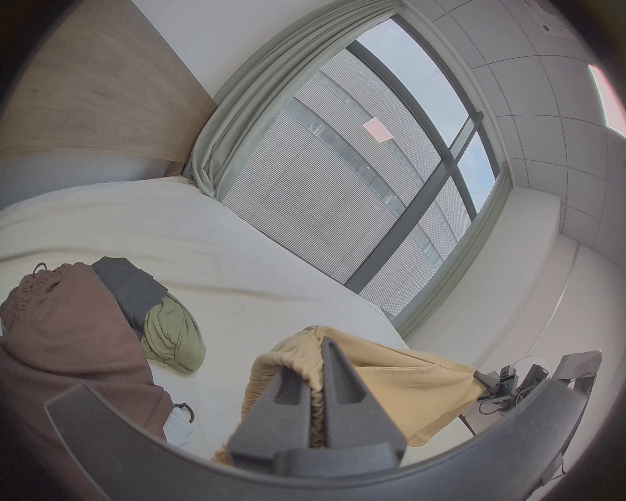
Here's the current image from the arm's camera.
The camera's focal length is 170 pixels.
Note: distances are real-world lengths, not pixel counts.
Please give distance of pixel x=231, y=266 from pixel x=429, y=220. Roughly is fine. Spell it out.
one hundred sixty-nine centimetres
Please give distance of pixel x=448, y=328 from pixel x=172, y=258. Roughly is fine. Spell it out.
two hundred thirty-one centimetres
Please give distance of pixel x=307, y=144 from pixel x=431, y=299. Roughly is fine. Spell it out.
one hundred ninety-five centimetres
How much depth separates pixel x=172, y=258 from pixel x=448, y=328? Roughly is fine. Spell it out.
one hundred nine centimetres
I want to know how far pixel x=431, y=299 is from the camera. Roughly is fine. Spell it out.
one hundred sixty-one centimetres
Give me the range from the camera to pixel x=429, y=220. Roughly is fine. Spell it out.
one hundred forty-two centimetres
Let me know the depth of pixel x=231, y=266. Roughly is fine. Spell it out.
fifty-four centimetres
